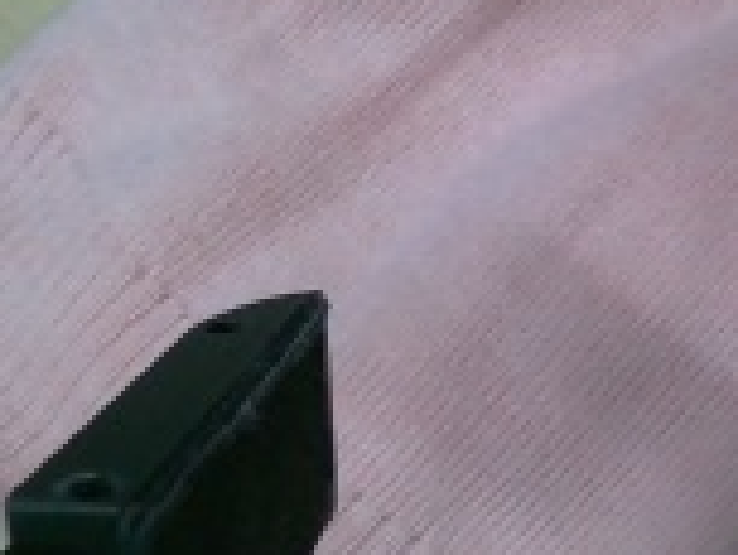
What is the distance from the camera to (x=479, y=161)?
0.553ft

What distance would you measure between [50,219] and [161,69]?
31 millimetres

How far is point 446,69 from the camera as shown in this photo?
17.7cm

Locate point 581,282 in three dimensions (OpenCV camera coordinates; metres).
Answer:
(0.031, 0.001, 0.151)

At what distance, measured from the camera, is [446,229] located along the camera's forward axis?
0.163 metres

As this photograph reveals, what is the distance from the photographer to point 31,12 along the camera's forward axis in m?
0.245

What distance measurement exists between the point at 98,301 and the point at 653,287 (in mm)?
87

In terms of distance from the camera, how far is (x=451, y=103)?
0.580 feet

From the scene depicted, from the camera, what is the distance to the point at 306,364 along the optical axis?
9.3 cm

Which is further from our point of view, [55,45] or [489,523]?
[55,45]

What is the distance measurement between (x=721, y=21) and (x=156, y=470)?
0.398ft

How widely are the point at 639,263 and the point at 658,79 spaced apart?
30 mm

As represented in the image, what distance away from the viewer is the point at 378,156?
177 millimetres

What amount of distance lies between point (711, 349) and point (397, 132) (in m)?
0.065

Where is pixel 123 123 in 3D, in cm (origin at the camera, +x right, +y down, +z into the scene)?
(-4.0, -2.6, 19.0)

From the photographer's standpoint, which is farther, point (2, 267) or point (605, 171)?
point (2, 267)

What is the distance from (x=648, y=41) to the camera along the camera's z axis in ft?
0.541

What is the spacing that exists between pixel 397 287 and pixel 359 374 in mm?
14

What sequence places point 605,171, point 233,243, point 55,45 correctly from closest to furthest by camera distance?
point 605,171 → point 233,243 → point 55,45

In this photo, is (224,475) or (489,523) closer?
(224,475)

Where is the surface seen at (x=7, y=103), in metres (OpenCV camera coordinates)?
(-0.061, -0.031, 0.202)

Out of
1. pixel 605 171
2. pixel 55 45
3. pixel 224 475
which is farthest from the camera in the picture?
pixel 55 45

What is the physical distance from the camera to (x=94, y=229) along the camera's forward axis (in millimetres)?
182
